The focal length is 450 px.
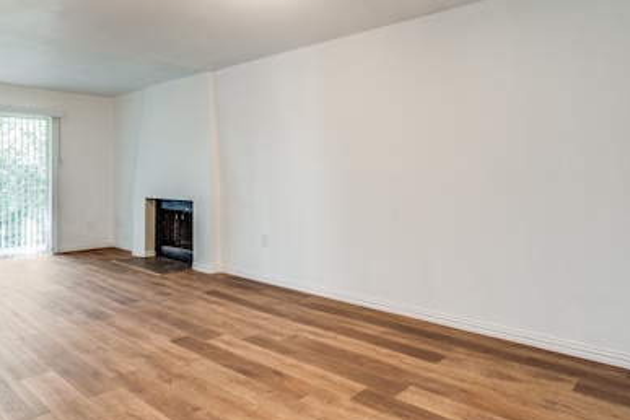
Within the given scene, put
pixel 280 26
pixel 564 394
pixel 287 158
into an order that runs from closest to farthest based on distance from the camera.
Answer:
pixel 564 394, pixel 280 26, pixel 287 158

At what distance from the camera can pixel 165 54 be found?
457cm

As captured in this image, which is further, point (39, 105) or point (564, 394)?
point (39, 105)

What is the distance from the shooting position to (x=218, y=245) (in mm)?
5458

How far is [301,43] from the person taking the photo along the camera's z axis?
4261 mm

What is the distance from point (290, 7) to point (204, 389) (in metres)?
2.69

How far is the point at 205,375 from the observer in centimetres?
274

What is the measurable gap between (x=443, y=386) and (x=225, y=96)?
3.97 m

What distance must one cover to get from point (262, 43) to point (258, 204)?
1.75 metres

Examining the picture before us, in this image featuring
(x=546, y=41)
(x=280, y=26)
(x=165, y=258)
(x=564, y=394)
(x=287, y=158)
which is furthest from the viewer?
(x=165, y=258)

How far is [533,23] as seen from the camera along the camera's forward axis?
305cm

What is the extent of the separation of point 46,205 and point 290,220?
168 inches

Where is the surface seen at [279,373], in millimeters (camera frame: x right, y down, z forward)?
(-224, 976, 2775)

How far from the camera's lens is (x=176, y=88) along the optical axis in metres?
5.89

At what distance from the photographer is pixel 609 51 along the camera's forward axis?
9.17 ft

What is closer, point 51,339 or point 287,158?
point 51,339

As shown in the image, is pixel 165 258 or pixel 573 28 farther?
pixel 165 258

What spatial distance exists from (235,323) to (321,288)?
107 cm

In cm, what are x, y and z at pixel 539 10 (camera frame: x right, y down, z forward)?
(152, -136, 302)

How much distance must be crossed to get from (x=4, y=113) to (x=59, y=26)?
3260mm

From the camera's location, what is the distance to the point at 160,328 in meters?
3.53

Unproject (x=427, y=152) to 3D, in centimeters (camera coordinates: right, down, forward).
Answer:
(89, -47, 361)

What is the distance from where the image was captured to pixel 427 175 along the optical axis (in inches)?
142
